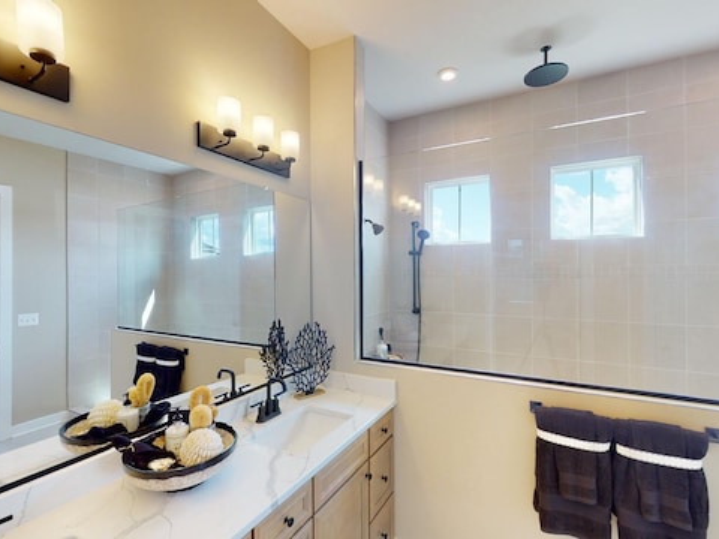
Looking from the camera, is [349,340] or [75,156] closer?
[75,156]

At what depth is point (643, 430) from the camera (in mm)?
1451

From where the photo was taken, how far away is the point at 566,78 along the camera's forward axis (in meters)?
2.57

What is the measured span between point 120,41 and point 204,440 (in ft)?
4.64

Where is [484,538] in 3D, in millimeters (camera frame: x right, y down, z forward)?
(628, 1353, 1802)

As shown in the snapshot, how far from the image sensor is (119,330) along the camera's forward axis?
1.30 meters

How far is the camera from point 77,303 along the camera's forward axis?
118 centimetres

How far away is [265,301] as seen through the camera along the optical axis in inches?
81.2

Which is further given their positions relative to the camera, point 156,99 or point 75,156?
point 156,99

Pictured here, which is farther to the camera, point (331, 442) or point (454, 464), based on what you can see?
point (454, 464)

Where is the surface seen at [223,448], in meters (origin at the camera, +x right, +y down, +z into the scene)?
(-0.45, 0.60, 1.18)

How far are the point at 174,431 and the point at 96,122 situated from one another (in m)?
1.07

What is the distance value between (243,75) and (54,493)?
1829 mm

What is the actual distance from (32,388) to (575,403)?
2094 millimetres

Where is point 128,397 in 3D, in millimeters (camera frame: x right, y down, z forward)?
(-833, 461, 1266)

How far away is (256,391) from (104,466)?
0.73 metres

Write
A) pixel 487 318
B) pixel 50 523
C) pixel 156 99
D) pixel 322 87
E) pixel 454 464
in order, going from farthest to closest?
pixel 487 318, pixel 322 87, pixel 454 464, pixel 156 99, pixel 50 523

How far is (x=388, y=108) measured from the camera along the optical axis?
9.81 ft

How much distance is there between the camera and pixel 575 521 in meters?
1.54

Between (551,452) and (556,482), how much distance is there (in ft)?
0.43

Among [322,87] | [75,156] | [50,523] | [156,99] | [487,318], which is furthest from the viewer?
[487,318]

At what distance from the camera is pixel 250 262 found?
2.01m

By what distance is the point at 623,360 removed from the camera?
2.26 metres
